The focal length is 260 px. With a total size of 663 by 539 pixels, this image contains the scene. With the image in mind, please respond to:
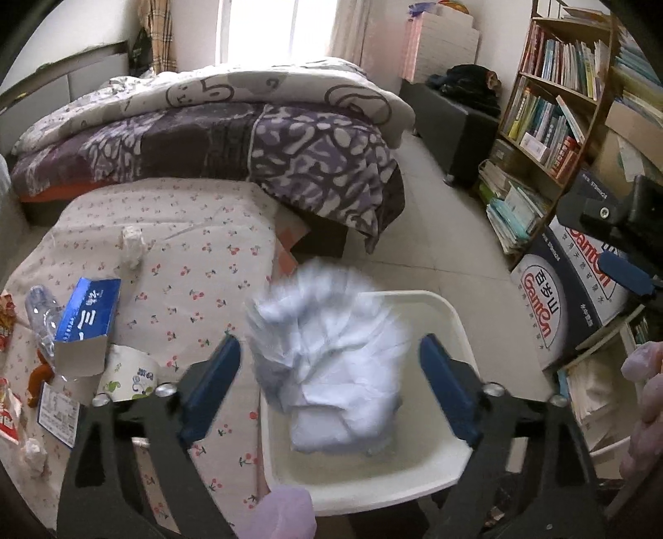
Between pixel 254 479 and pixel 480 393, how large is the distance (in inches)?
7.23

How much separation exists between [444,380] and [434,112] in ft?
4.92

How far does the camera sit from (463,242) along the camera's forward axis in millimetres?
812

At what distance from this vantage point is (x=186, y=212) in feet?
1.10

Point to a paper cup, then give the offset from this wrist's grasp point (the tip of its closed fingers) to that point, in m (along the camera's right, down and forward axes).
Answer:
[130,373], offset (-0.160, 0.046, 0.014)

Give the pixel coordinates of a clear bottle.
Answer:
(39,311)

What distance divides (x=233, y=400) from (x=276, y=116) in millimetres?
479

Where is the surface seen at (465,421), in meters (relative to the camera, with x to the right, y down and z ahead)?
(0.041, 0.046, 0.061)

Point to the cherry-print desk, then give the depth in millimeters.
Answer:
[199, 248], 292 millimeters

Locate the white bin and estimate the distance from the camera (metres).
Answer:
(451,324), 0.278 metres

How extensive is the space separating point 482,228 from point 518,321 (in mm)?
430

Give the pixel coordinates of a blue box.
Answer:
(89,309)

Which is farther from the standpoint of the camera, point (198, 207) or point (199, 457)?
point (198, 207)

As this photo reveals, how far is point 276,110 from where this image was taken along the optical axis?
1.449 ft

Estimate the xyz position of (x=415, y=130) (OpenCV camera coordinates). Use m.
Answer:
(0.581, -0.979, 1.514)

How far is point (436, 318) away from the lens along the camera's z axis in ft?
0.98

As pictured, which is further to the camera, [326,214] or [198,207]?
[326,214]

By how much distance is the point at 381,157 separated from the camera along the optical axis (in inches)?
17.76

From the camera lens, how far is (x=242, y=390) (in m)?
0.19

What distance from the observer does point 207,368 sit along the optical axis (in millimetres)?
80

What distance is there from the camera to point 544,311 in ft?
1.77

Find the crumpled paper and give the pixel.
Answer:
(331,353)

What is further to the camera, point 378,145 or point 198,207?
point 378,145
